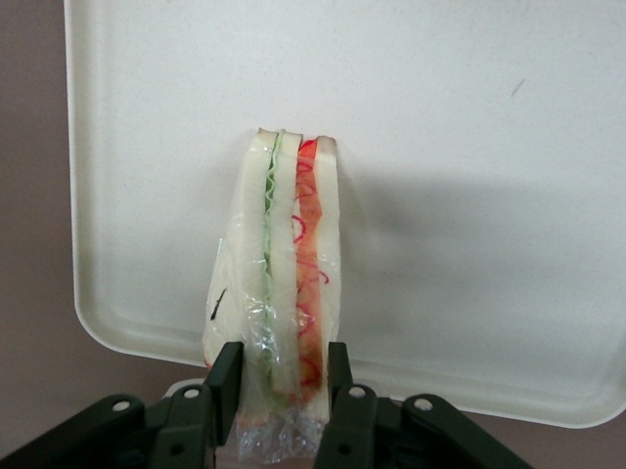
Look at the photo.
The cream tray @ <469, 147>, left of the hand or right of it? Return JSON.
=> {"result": "right"}
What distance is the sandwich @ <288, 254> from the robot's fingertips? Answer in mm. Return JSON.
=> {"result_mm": 46}
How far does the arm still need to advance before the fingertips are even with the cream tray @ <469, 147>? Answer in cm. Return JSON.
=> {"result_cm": 6.5}
